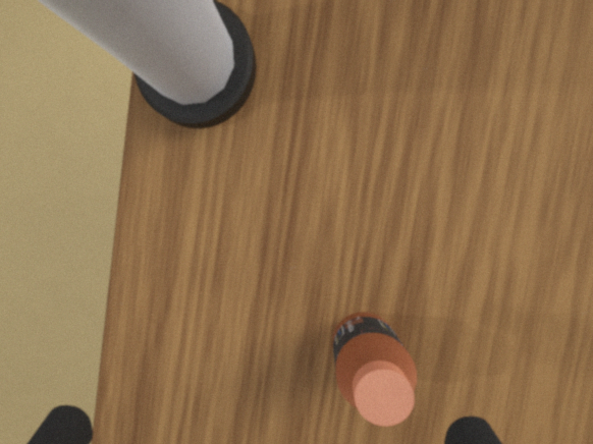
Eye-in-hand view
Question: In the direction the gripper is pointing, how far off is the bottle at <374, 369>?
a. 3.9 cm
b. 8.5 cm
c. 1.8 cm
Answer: b

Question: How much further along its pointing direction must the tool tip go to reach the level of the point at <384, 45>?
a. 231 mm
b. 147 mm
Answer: a

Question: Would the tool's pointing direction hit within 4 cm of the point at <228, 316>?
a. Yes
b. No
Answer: b

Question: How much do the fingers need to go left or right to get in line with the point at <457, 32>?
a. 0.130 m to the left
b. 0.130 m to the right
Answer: b

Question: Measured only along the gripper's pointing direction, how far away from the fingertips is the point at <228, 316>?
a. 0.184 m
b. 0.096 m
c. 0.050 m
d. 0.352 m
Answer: a

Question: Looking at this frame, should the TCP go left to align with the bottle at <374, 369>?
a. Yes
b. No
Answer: b

